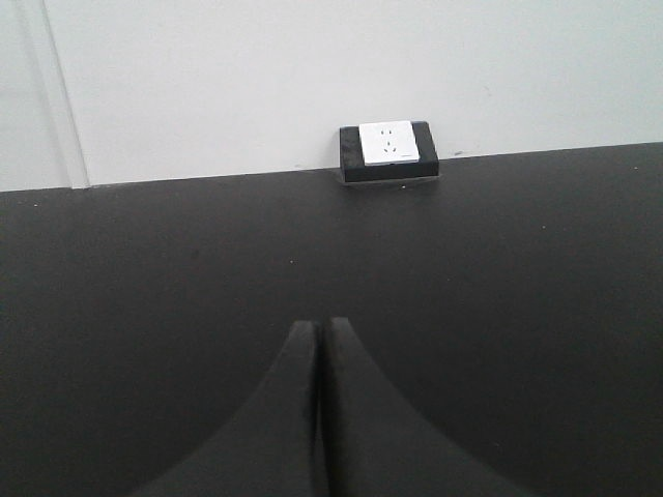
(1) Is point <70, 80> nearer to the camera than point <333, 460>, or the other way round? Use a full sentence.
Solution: Of point <333, 460> and point <70, 80>, the shallower in depth is point <333, 460>.
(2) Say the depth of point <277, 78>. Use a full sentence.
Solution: The distance between the lens and point <277, 78> is 801 mm.
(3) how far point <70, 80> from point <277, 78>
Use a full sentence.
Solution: The distance from point <70, 80> to point <277, 78> is 312 mm.
